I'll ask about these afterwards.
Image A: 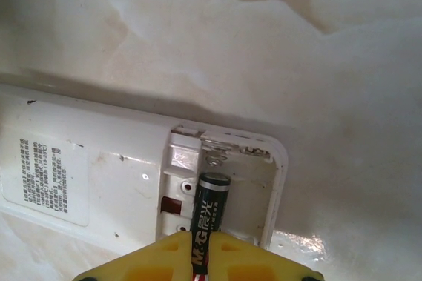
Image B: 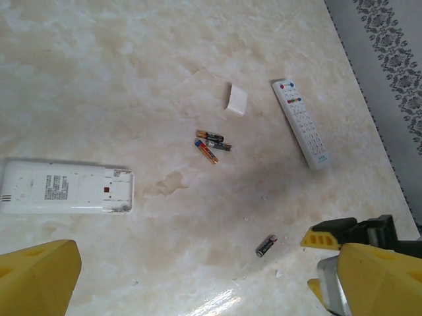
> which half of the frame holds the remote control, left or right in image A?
Left.
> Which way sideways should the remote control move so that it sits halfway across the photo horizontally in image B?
Left.
